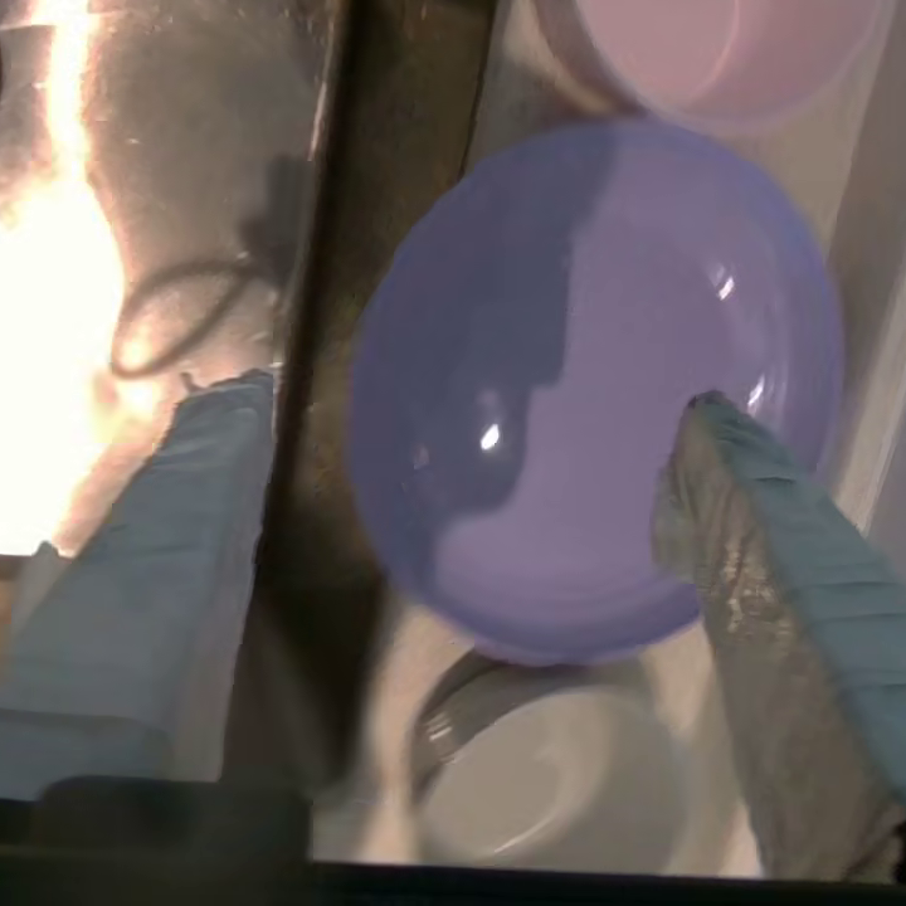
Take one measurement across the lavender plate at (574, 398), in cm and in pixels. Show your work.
Real size: about 20.3 cm
Edges: (415, 596), (759, 169)
Size in the image = sqrt((759 - 415)^2 + (596 - 169)^2) = 548 px
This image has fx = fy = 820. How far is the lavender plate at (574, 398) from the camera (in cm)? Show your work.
Depth = focal length * real size / size in the image = 820 * 20.3 / 548 = 30.4 cm
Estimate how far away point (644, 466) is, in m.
0.341
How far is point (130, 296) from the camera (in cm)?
50.2
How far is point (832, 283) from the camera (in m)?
0.315
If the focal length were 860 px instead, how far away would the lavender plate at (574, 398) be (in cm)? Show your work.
Depth = focal length * real size / size in the image = 860 * 20.3 / 548 = 31.9 cm
